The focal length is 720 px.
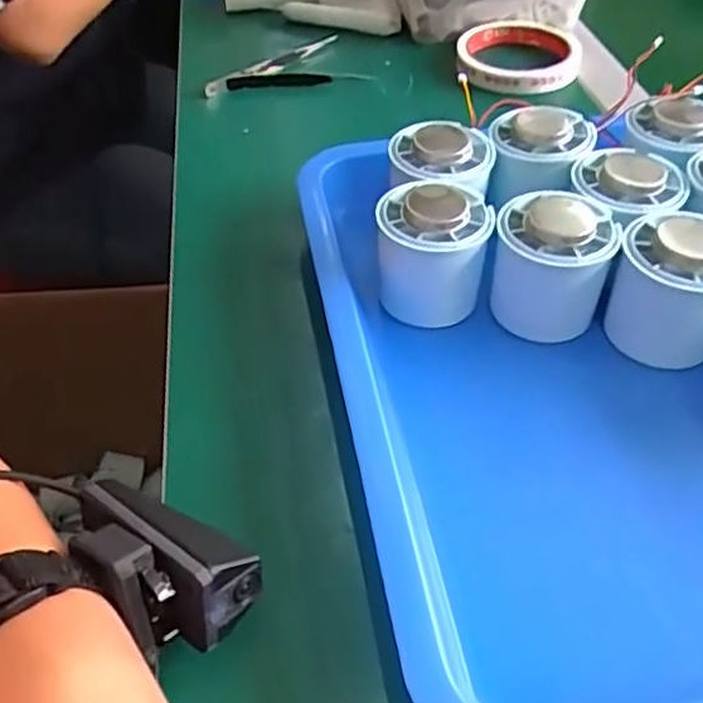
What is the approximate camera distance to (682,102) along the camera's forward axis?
386 millimetres

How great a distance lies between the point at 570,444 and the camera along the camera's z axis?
1.192ft

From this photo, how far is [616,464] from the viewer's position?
1.164ft

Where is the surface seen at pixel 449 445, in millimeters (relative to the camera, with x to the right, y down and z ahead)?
(51, 49, 382)

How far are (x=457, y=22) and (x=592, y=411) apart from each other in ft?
1.179

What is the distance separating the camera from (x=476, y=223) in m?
0.335

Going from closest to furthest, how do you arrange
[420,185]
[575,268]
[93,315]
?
[575,268], [420,185], [93,315]

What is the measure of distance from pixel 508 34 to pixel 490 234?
0.311m

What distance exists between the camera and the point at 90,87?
31.01 inches

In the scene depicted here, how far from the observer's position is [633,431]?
351 millimetres

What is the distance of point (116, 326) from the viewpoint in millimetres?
791

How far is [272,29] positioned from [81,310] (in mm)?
374

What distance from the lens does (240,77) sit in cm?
52.7

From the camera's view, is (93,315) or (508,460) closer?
(508,460)

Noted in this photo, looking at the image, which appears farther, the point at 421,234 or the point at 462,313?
the point at 462,313

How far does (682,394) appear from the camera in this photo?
343 millimetres

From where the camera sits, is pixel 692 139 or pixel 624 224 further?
pixel 692 139

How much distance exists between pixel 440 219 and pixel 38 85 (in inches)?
24.35

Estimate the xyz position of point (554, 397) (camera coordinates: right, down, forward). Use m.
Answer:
(0.101, 0.023, 0.362)

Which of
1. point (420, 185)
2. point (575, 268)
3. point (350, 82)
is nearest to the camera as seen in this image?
point (575, 268)

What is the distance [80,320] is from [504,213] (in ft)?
1.928

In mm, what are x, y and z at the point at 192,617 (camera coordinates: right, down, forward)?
(-51, 86, 236)

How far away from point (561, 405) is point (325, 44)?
36.8 cm
